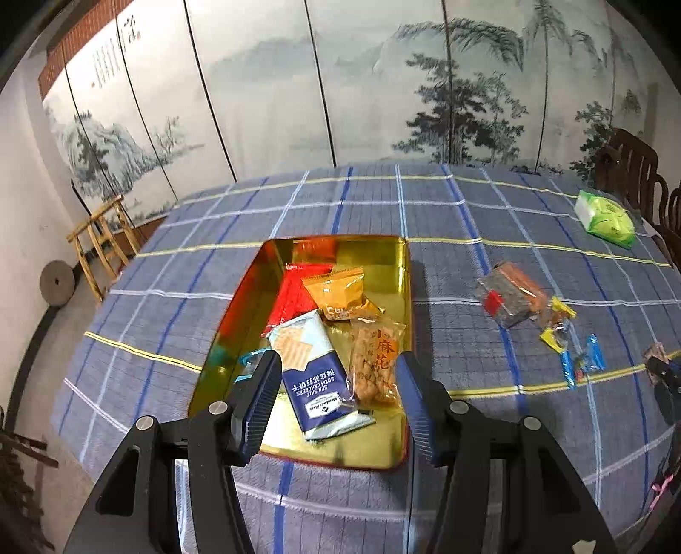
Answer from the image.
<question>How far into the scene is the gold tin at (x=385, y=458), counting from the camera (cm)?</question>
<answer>17.8 cm</answer>
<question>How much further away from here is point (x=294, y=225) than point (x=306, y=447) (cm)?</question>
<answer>22.7 cm</answer>
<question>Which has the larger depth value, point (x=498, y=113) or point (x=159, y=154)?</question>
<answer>point (x=159, y=154)</answer>
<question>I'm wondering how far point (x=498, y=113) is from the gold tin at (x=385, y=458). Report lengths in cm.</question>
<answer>120.0 cm</answer>
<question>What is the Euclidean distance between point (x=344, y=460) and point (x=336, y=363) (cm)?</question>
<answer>8.5 cm</answer>
